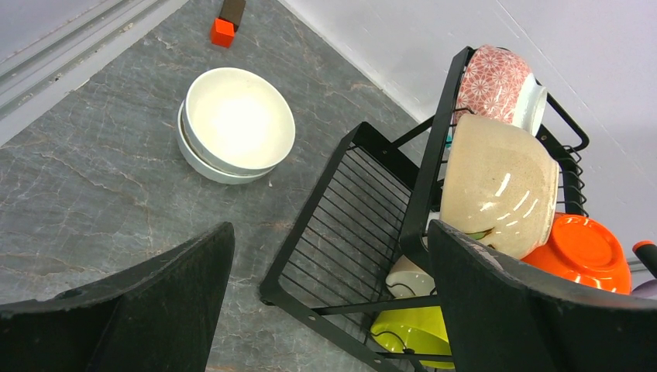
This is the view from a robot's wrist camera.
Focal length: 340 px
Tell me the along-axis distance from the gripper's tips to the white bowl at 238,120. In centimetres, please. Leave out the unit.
19.2
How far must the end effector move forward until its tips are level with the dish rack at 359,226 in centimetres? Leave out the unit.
19.3
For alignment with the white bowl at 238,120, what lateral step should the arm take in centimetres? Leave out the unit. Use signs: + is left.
+9.5
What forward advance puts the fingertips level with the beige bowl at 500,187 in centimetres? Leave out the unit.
5.1
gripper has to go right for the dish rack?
Yes.
